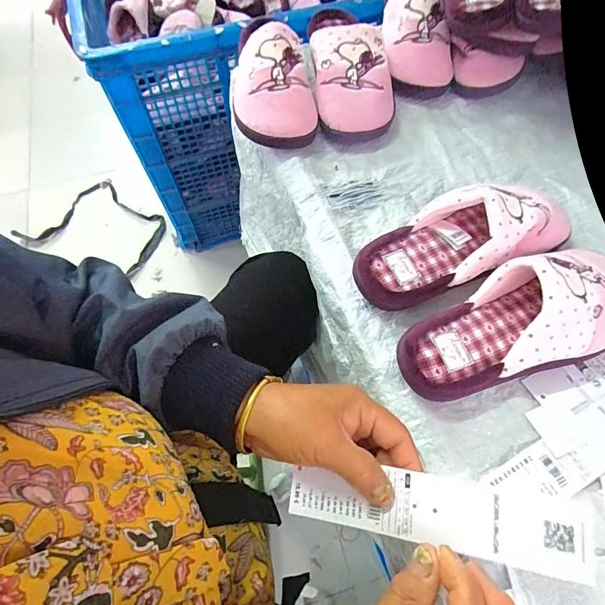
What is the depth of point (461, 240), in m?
0.35
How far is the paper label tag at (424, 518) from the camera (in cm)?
26.2
